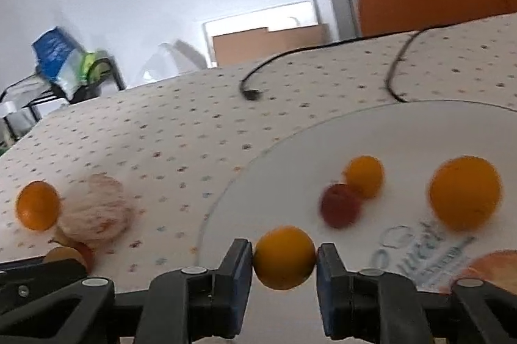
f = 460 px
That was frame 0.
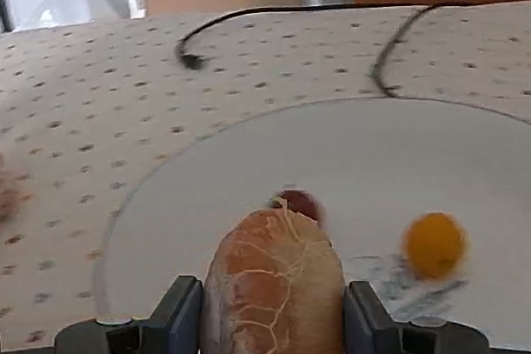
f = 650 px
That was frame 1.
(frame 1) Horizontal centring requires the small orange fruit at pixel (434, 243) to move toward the left.
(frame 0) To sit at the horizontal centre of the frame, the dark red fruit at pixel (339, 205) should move left.
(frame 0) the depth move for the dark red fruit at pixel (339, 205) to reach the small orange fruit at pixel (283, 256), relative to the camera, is closer
